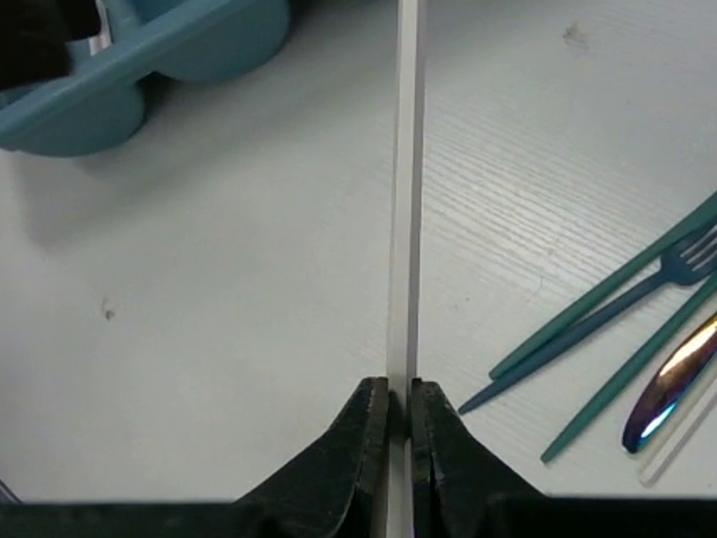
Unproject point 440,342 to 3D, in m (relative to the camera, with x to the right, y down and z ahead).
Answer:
(0.047, 0.041, 0.369)

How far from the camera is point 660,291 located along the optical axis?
0.331 m

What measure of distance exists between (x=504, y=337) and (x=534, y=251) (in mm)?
51

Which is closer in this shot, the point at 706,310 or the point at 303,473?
the point at 303,473

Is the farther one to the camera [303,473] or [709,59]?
[709,59]

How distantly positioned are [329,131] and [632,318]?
0.736ft

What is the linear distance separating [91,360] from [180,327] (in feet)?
0.242

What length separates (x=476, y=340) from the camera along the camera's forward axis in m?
0.362

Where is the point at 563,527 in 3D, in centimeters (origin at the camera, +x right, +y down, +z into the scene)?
(1.1, 1.4, 3.4)

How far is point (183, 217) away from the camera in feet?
1.531

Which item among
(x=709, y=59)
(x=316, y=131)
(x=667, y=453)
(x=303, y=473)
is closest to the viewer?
(x=303, y=473)

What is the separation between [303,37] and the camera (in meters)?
0.472

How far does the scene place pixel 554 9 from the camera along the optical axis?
0.403 metres

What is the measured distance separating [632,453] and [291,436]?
189 millimetres

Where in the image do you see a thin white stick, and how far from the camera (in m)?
(408, 153), 0.149 m

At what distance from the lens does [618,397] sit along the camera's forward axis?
32.5cm

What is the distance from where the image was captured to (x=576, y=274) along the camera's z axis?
0.351m

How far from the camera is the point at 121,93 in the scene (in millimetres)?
452
